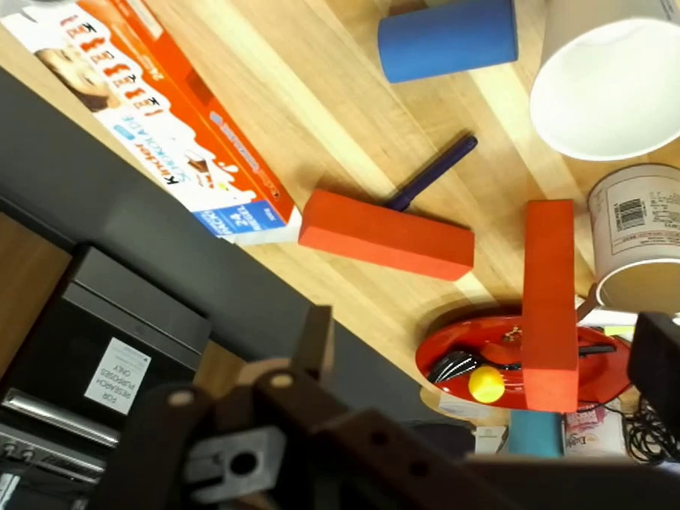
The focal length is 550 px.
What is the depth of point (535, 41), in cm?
33.2
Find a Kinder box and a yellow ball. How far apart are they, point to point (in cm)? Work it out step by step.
Kinder box: pixel (190, 127), depth ≈ 39.6 cm
Yellow ball: pixel (485, 385), depth ≈ 68.3 cm
Difference in the image plane ≈ 36.5 cm
Depth difference = 68.3 − 39.6 = 28.7 cm
Total distance = √(difference in the image plane² + depth difference²) = √(36.5² + 28.7²) = 46.4 cm
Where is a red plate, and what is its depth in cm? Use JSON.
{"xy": [600, 376], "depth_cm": 65.2}
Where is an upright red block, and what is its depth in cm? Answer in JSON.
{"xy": [552, 298], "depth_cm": 39.1}
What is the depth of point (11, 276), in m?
2.141
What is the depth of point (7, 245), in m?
2.152
